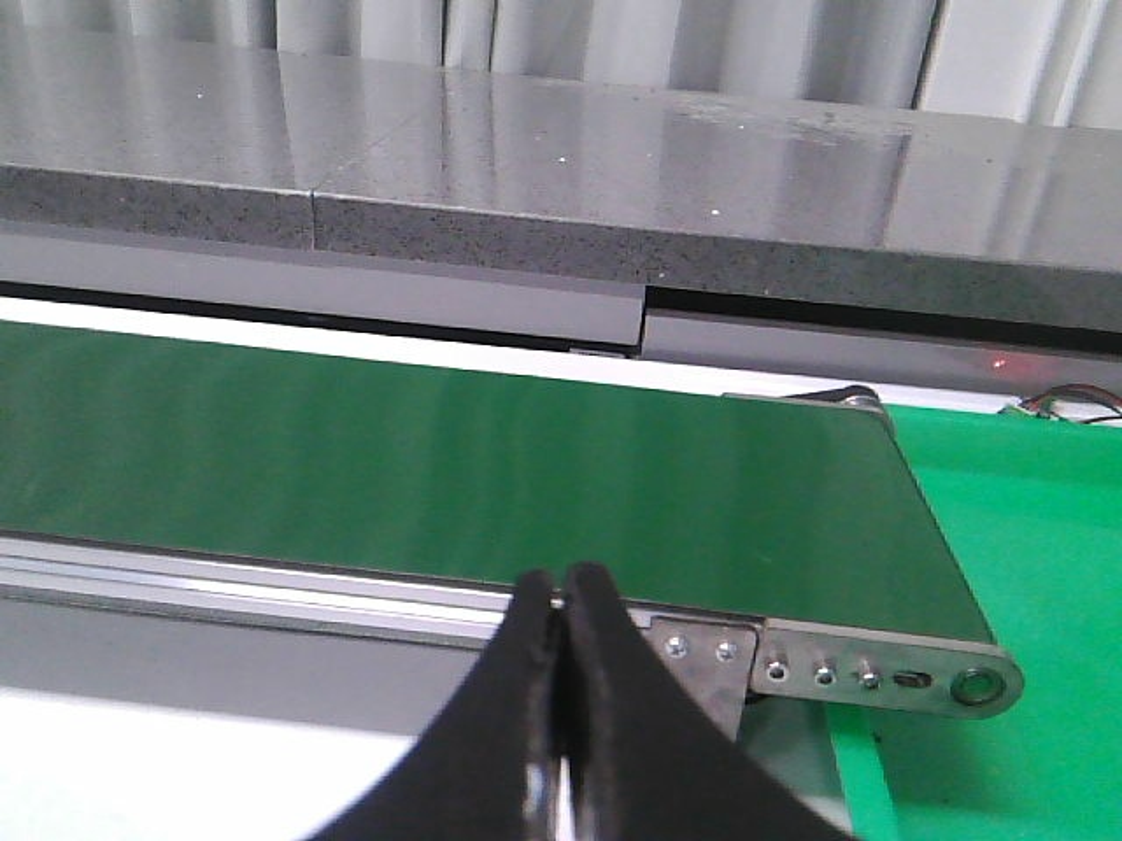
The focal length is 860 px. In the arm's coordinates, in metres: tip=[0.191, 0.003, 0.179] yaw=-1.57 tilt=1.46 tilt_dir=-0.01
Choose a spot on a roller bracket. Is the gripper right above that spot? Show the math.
Roller bracket: at (842, 666)
Spot straight below the gripper: below the picture
Error right in the picture ≈ 0.089 m
Error up in the picture ≈ 0.115 m
Picture right, in the arm's axes = (cos(yaw), sin(yaw)) = (cos(-1.57), sin(-1.57)) = (0.001, -1.000)
Picture up, in the arm's axes = (-sin(yaw), cos(yaw)) = (1.000, 0.001)
Move = error right * picture right + error up * picture up = 0.089 * (0.001, -1.000) + 0.115 * (1.000, 0.001) = (0.115, -0.089) m
New position = tip + move = (0.191, 0.003) + (0.115, -0.089) = (0.306, -0.086) m
Length of the move = sqrt(0.115^2 + (-0.089)^2) = 0.145 m
Lined up (within 0.02 m)? 0.145 >= 0.02, so no
